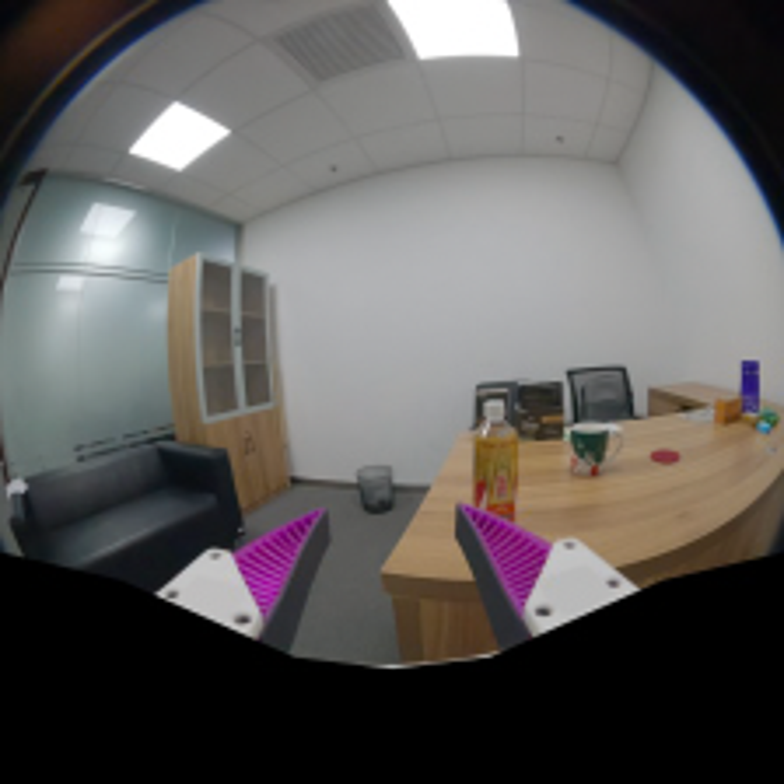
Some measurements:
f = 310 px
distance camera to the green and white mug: 0.502 m.
